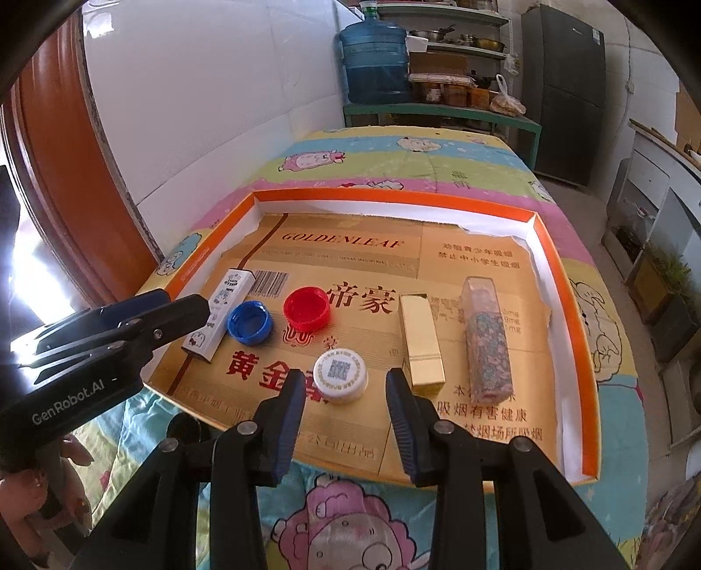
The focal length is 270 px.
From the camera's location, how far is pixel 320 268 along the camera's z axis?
0.207m

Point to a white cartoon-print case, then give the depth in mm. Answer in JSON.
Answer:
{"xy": [226, 307], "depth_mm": 180}

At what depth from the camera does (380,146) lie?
0.428 metres

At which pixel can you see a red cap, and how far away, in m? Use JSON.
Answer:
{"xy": [307, 308], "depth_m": 0.178}

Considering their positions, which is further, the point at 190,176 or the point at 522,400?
the point at 190,176

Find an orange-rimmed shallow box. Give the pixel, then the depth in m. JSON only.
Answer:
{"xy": [570, 307], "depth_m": 0.131}

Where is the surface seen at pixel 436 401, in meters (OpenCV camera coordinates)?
(0.049, 0.052, 0.136)

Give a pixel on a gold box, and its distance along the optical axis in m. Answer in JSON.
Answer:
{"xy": [422, 347], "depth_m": 0.138}

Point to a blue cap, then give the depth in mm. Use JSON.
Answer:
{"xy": [250, 322], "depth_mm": 178}

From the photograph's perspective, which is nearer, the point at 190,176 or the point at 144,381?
the point at 144,381

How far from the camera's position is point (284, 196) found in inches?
10.36

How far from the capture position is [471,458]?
0.062 meters

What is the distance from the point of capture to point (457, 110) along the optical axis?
0.749 m

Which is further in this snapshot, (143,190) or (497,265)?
(143,190)

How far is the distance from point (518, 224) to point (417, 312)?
0.154 meters

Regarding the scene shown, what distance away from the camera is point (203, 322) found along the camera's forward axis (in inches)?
5.20

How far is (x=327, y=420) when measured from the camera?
0.447 feet

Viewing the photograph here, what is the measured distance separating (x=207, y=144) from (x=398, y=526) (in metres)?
0.467

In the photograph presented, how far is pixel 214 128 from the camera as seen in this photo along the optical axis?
0.309m

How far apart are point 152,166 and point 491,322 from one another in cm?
37.7

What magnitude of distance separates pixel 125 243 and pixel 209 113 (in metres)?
0.233

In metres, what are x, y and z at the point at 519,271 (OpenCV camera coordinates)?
(0.141, -0.029, 0.187)

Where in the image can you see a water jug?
(375, 64)
